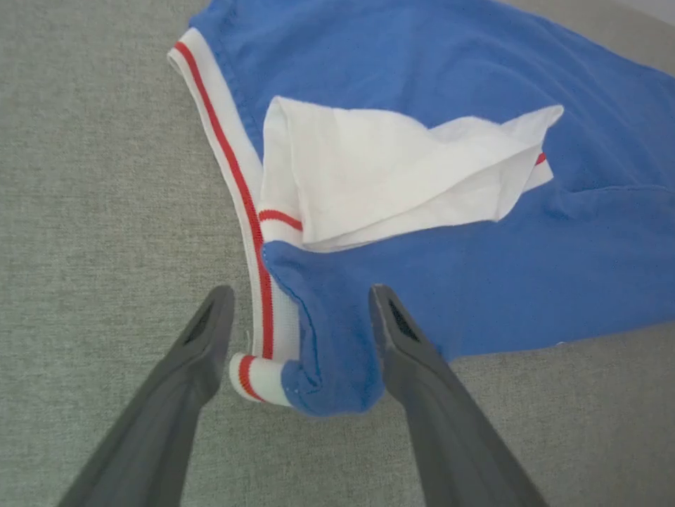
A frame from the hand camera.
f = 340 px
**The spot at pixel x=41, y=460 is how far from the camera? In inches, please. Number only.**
4.5

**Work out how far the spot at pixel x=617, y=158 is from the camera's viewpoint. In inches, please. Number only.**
9.6

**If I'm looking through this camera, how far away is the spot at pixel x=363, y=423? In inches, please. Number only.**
6.1

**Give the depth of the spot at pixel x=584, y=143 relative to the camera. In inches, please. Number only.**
9.0

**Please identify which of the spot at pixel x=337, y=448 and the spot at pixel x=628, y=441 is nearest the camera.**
spot at pixel x=337, y=448

